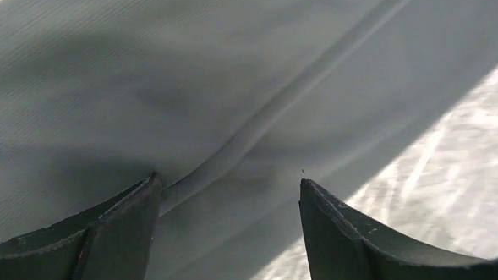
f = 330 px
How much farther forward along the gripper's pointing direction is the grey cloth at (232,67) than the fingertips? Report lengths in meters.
0.053m.
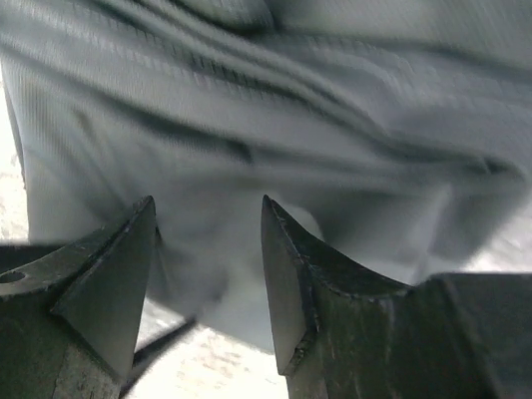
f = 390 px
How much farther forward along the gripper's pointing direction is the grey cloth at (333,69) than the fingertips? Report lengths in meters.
0.021m.
